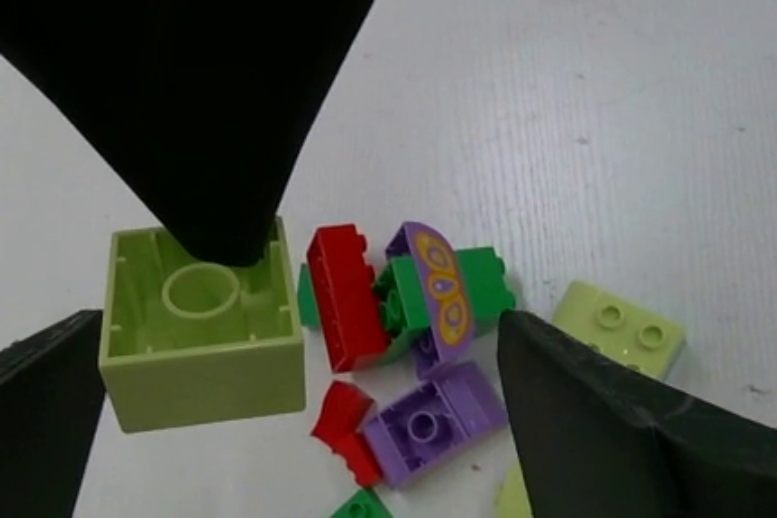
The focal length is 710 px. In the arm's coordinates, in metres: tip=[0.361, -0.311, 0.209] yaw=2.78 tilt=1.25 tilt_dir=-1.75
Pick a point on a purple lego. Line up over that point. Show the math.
Purple lego: at (455, 410)
Where the gripper would land: (298, 326)
Error right in the image ≈ -0.025 m (measured parallel to the ground, though from here the point appears right of the landing spot)
Error up in the image ≈ -0.003 m
Image right, in the arm's axes = (cos(yaw), sin(yaw)) = (cos(2.78), sin(2.78)) = (-0.935, 0.354)
Image up, in the arm's axes = (-sin(yaw), cos(yaw)) = (-0.354, -0.935)
Move = error right × image right + error up × image up = -0.025 × (-0.935, 0.354) + (-0.003) × (-0.354, -0.935) = (0.024, -0.006) m
New position = tip + move = (0.361, -0.311) + (0.024, -0.006) = (0.385, -0.317) m
Distance to move = √(0.024² + (-0.006)²) = 0.025 m
Lined up already (within 0.02 m)? 0.025 ≥ 0.02, so no
